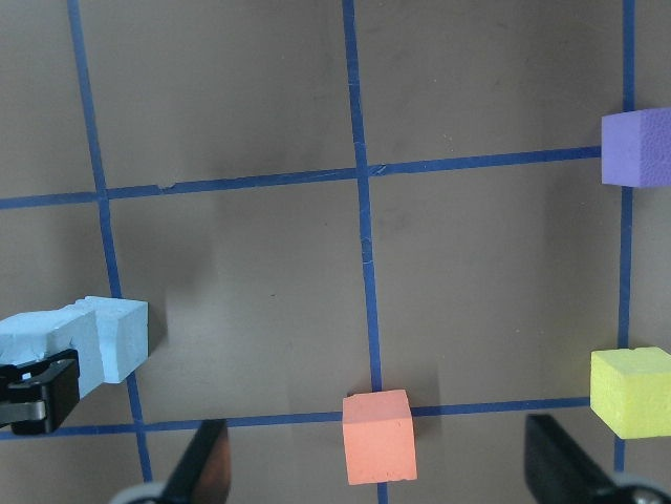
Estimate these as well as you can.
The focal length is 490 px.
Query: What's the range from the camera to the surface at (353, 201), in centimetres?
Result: about 45.2 cm
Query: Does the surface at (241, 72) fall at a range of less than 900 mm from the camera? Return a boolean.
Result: true
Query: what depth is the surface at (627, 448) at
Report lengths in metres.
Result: about 0.485 m
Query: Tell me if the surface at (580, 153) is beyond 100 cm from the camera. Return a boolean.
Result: false
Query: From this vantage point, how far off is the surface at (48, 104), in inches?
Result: about 17.6 in
